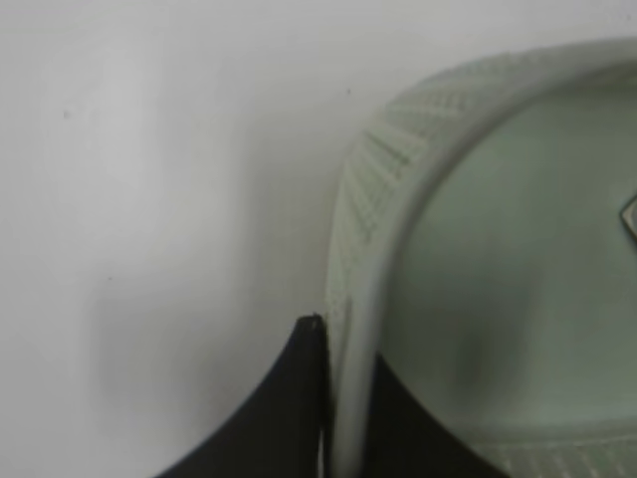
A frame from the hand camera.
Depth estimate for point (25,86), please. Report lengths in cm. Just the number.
14.5
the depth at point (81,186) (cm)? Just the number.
15.2
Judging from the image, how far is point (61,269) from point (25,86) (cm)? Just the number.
5.6
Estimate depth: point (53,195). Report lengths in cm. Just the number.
15.2
